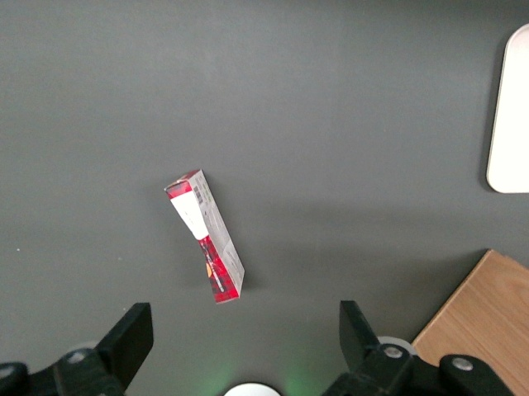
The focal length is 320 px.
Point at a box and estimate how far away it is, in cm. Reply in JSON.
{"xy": [190, 195], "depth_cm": 49.3}
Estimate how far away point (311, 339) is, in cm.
66.2
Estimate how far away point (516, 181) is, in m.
0.557
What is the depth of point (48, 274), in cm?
64.8
